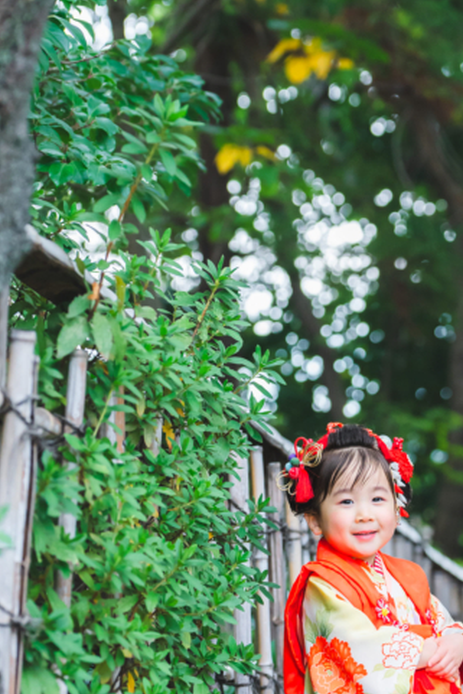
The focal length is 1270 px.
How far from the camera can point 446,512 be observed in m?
10.6

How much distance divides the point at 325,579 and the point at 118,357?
92 centimetres

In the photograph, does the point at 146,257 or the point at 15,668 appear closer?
the point at 15,668

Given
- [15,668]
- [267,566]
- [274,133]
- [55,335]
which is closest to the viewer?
[15,668]

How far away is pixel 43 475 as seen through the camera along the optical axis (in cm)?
238

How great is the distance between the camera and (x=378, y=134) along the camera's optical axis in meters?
11.7

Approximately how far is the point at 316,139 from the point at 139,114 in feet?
23.9

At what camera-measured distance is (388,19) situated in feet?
32.4

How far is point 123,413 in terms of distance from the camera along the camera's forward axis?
9.10ft

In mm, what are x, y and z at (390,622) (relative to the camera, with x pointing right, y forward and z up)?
(401, 3221, -697)

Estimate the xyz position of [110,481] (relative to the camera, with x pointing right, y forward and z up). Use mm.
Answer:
(-239, 2496, -265)

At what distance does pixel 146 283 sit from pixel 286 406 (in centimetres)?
1016

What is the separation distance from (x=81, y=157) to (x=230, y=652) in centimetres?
131

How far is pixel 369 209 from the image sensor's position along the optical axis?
1135cm

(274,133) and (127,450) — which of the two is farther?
(274,133)

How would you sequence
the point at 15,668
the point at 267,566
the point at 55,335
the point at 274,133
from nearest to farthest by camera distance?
the point at 15,668 < the point at 55,335 < the point at 267,566 < the point at 274,133

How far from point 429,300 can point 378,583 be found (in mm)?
8889

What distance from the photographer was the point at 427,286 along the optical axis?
11.8m

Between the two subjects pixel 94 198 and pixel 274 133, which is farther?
pixel 274 133

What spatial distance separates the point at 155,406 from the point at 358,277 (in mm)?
10091

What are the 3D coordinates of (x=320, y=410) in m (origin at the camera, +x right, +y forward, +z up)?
(0.90, 12.87, -0.64)

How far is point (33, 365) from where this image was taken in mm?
2381

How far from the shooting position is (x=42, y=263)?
2.57 m
